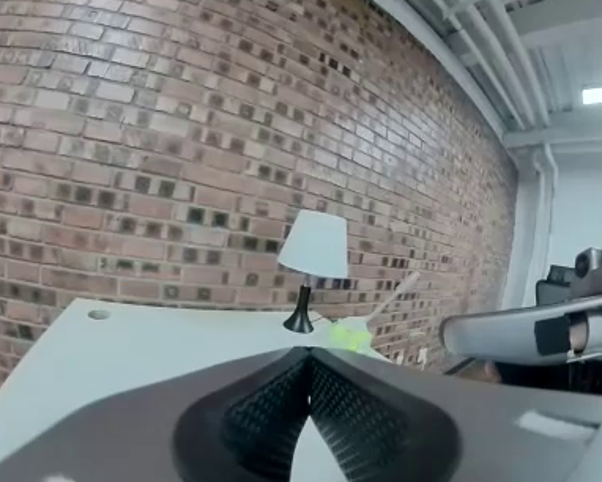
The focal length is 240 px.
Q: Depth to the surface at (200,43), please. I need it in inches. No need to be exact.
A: About 23 in from the camera.
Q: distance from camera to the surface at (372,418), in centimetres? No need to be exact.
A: I'd say 6 cm.
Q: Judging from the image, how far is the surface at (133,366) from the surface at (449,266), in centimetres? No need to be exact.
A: 172 cm
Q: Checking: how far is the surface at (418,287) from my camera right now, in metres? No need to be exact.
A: Around 1.28 m.
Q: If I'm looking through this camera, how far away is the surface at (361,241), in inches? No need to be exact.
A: Somewhere near 39 in.
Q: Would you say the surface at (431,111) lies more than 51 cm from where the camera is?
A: Yes.
